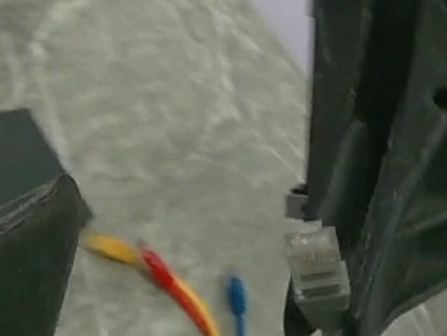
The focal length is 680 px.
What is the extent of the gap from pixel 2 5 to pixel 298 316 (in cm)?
50.7

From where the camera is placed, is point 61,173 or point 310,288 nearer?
point 310,288

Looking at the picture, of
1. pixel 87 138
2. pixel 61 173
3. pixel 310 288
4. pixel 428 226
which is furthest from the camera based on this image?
pixel 87 138

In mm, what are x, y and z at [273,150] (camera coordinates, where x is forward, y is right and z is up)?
(727, 55, 19)

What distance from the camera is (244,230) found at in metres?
0.628

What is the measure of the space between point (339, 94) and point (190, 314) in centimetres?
35.1

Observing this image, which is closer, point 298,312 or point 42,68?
point 298,312

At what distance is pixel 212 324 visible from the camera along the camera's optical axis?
20.81 inches

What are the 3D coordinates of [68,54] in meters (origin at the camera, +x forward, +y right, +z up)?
(0.621, -0.137, 0.102)

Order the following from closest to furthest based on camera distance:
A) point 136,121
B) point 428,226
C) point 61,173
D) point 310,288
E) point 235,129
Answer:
1. point 310,288
2. point 428,226
3. point 61,173
4. point 136,121
5. point 235,129

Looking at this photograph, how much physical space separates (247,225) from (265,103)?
0.188 meters

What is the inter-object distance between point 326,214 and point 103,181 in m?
0.385

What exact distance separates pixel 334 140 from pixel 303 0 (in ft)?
2.295

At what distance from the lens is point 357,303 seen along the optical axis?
0.175 meters

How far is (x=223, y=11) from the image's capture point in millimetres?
836

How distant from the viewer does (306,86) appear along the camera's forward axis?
854mm

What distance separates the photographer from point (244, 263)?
603 mm

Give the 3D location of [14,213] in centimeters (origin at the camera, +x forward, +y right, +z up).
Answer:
(12.5, -3.7, -0.8)

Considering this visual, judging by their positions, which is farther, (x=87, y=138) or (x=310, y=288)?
(x=87, y=138)

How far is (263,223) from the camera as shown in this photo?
25.60 inches

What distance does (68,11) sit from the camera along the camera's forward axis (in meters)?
0.656

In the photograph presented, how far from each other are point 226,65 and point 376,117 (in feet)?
1.828

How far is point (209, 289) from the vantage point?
0.562 metres
